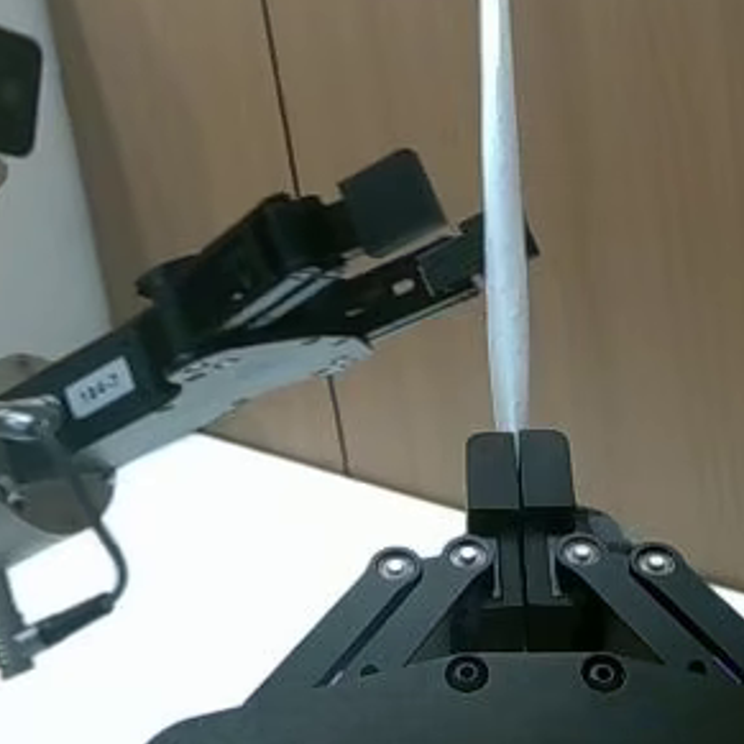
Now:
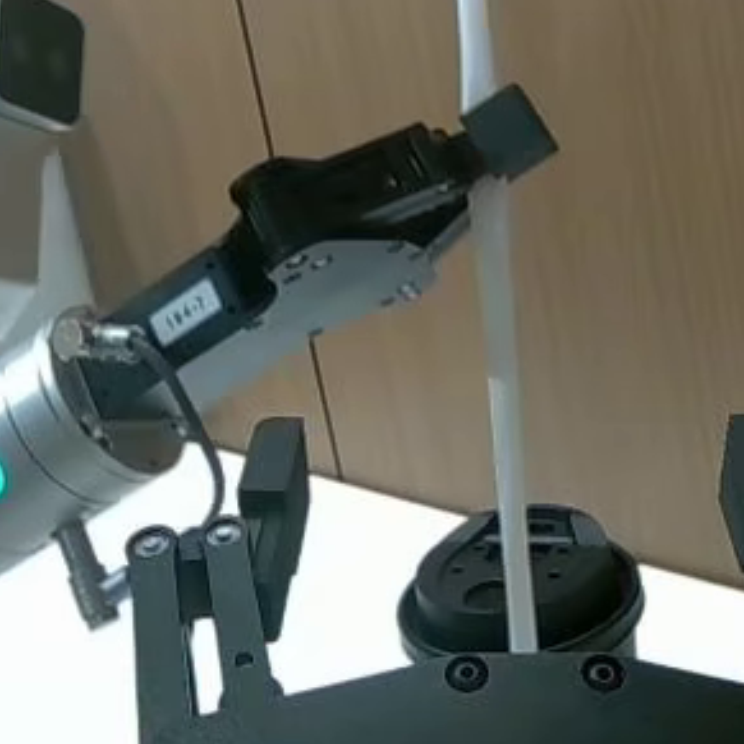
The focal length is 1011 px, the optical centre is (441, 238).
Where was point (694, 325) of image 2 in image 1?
[711, 335]
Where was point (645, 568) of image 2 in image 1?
hidden
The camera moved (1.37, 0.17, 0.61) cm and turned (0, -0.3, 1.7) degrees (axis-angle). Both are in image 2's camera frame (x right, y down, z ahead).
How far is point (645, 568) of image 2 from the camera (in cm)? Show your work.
Match in image 1: hidden, so can't triangulate
Depth ≈ 53.4 cm
